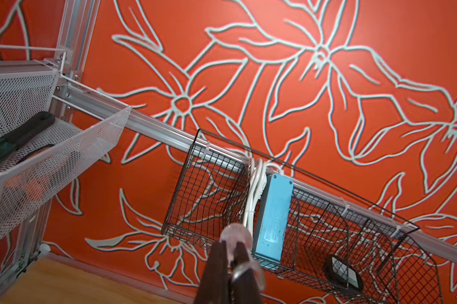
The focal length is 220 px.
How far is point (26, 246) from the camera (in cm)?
48.9
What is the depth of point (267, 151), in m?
0.490
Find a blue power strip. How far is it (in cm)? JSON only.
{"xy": [270, 229], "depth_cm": 40.8}
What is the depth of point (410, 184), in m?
0.529
